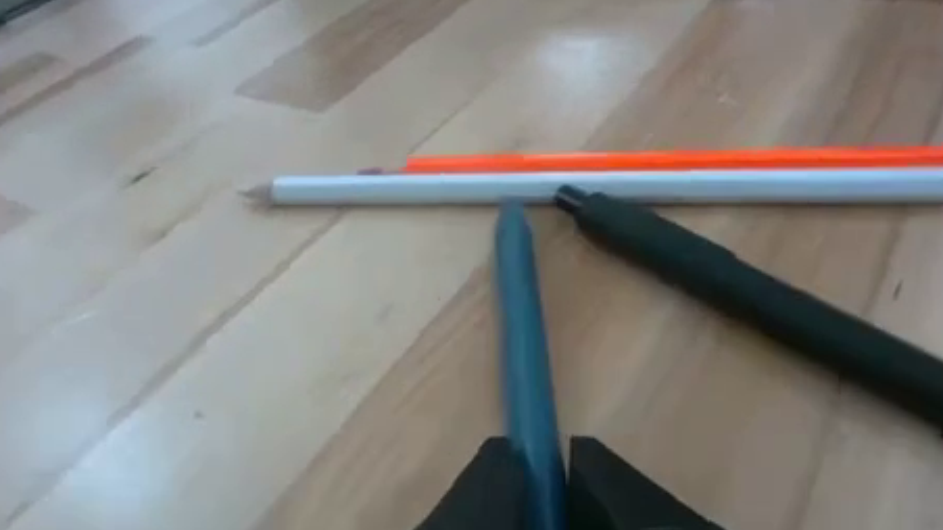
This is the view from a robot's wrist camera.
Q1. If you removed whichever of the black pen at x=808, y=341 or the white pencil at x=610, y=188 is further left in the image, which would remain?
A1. The black pen.

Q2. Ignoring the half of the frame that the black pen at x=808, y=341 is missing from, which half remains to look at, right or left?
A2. Right.

